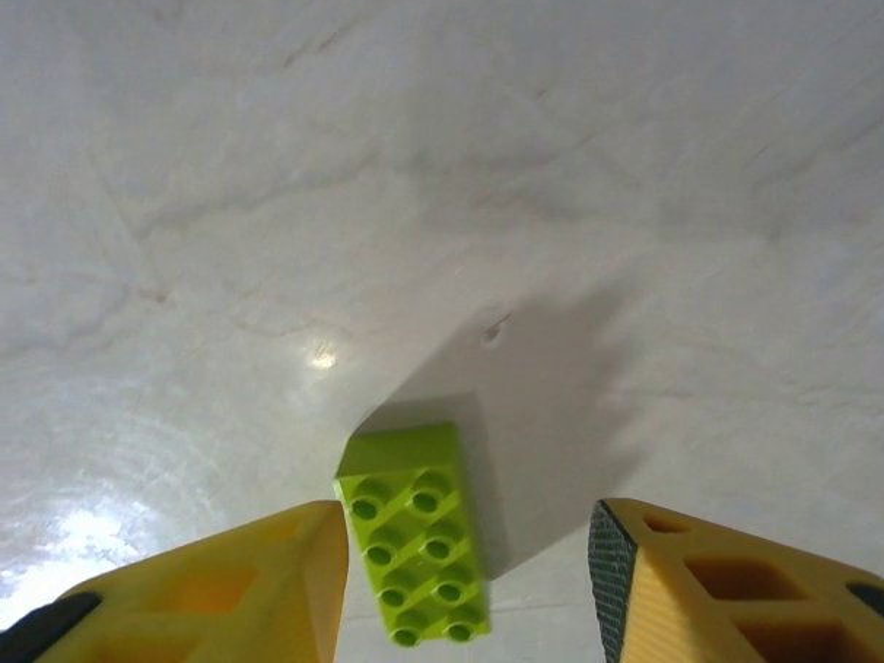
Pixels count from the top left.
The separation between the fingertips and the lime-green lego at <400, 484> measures 58mm.
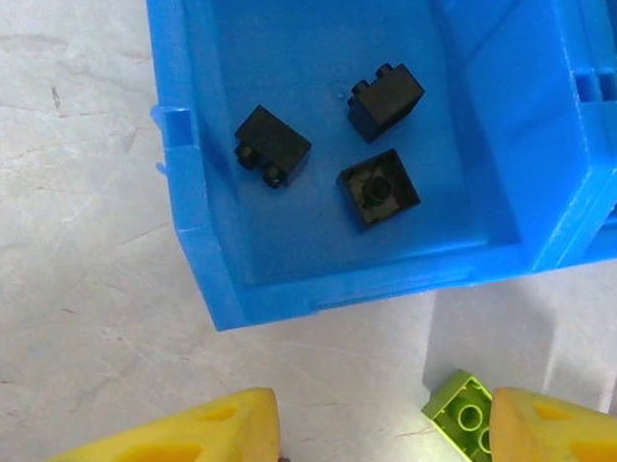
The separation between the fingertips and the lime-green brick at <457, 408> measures 170mm.
